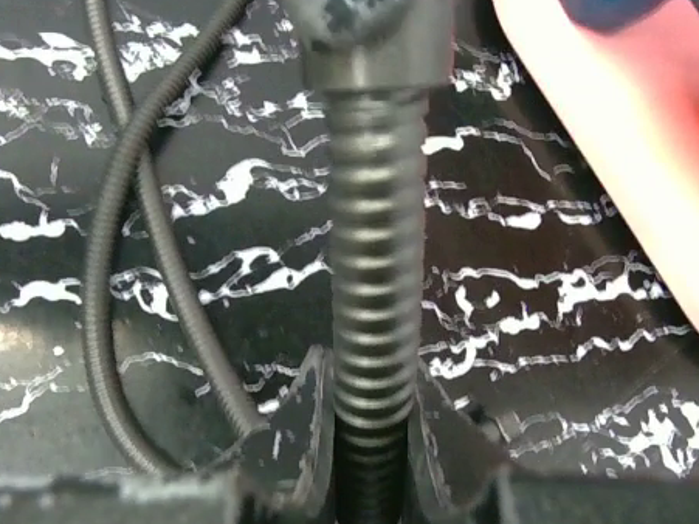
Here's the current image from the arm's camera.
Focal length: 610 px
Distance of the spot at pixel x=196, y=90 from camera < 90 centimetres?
Yes.
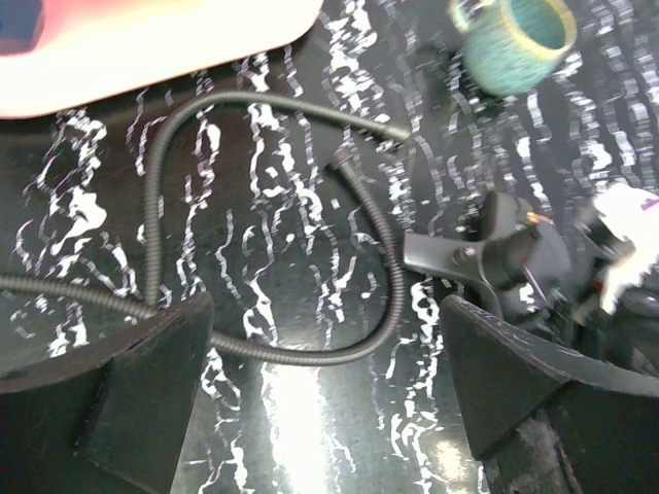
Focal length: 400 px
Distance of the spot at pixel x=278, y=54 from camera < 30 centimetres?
No.
